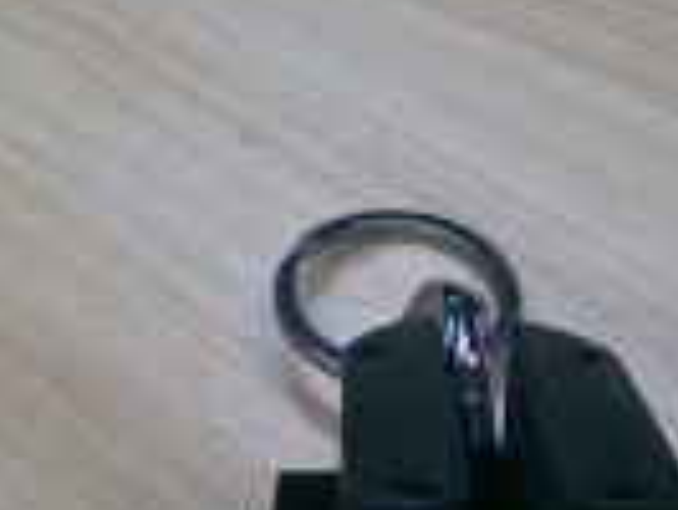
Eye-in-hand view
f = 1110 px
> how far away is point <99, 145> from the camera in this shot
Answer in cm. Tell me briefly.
16.0 cm from the camera.
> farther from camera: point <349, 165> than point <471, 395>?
Yes
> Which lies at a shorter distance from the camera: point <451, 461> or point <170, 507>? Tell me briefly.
That's point <451, 461>.
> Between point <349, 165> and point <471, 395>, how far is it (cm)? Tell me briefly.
Close to 5.7 cm.
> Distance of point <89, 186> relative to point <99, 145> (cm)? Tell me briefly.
Somewhere around 0.7 cm.
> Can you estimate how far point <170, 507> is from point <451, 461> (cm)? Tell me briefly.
Straight line: 5.2 cm.
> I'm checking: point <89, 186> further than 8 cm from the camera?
Yes
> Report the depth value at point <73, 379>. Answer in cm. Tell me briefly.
About 13.6 cm from the camera.
